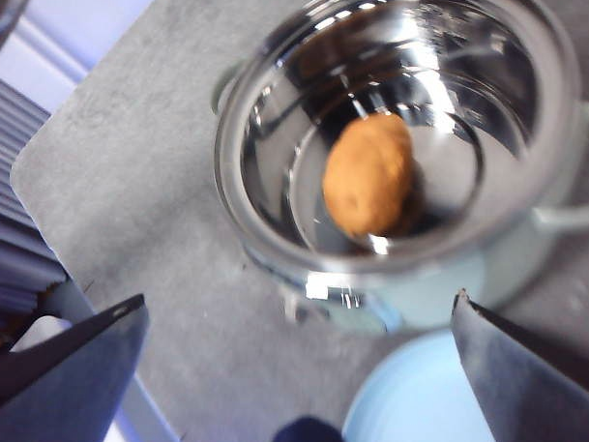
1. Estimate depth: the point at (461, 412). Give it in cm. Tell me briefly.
Roughly 30.8cm from the viewpoint.
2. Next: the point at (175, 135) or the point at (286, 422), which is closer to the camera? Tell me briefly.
The point at (286, 422).
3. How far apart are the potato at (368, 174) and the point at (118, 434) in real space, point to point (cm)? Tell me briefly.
Straight line: 34.8cm.
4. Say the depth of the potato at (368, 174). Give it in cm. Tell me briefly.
About 29.8cm.
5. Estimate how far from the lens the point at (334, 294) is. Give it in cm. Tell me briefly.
Roughly 27.0cm from the viewpoint.
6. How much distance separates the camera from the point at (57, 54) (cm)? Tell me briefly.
It's 122.5cm away.
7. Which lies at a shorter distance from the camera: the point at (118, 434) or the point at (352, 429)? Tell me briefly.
Pretty sure it's the point at (352, 429).
